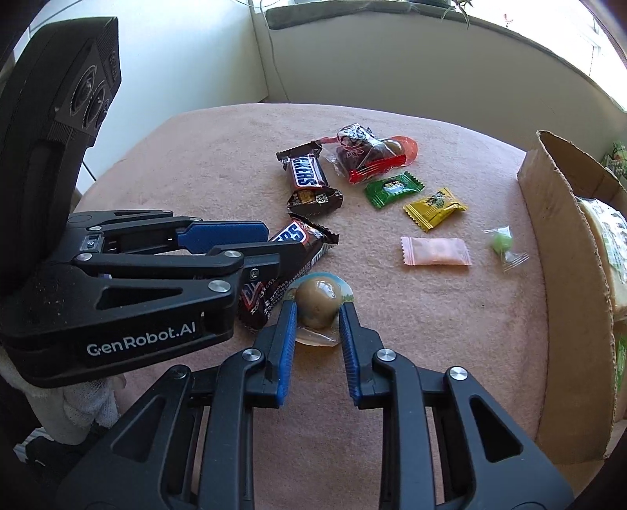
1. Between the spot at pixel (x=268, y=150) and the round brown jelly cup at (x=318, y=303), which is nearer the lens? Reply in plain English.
The round brown jelly cup at (x=318, y=303) is closer to the camera.
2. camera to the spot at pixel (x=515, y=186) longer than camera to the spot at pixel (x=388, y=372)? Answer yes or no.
Yes
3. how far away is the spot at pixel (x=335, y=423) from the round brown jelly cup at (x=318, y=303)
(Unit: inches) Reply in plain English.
Around 2.4 inches, point to point.
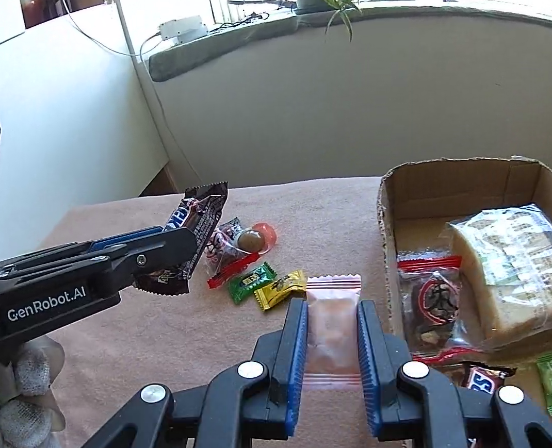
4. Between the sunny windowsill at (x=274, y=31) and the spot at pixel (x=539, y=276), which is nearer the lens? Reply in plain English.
The spot at pixel (x=539, y=276) is closer to the camera.
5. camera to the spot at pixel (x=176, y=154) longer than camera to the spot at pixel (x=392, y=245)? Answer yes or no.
Yes
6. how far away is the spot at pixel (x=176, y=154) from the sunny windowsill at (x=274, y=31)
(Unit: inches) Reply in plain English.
Around 17.6 inches, point to point.
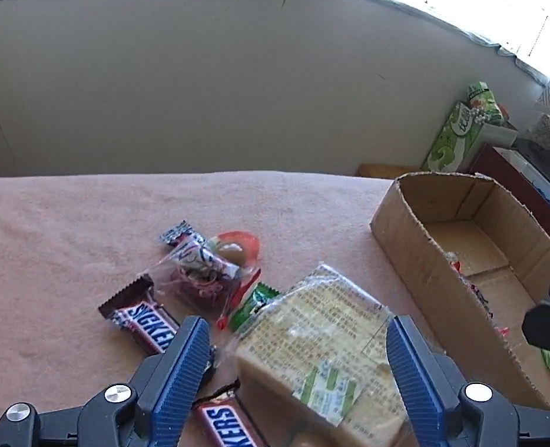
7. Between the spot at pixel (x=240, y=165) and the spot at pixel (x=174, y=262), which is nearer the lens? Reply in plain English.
The spot at pixel (x=174, y=262) is closer to the camera.
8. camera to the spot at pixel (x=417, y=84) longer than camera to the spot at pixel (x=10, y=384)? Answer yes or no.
Yes
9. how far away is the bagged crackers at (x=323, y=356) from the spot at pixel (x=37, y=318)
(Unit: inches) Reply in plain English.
Around 7.3 inches, point to point.
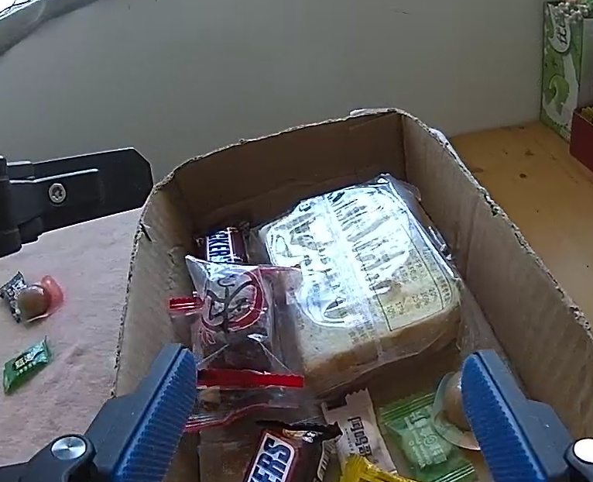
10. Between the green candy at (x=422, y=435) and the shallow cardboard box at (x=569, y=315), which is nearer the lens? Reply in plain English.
The shallow cardboard box is closer to the camera.
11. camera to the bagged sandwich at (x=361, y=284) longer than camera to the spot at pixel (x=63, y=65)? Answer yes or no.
No
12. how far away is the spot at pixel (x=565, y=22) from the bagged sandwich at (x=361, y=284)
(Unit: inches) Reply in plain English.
Around 27.7 inches, point to point.
